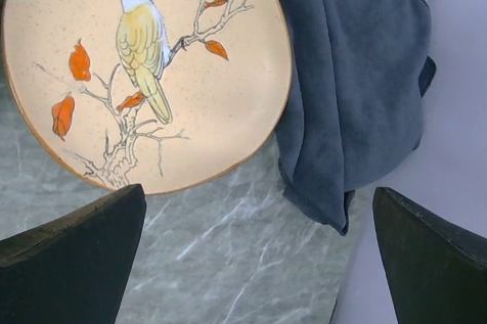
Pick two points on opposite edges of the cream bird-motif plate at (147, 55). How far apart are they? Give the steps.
True span ≈ 19.8 cm
Edges: (12, 92), (281, 10)
Span in the image = √((281 - 12)² + (92 - 10)²) = 281 px
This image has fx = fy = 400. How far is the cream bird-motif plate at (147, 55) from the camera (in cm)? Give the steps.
Depth = focal length × true span / span in the image = 400 × 19.8 / 281 = 28.2 cm
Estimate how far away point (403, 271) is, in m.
0.116
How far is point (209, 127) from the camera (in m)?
0.327
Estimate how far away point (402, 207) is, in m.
0.118
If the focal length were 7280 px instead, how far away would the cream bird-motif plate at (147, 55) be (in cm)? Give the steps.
Depth = focal length × true span / span in the image = 7280 × 19.8 / 281 = 513.0 cm
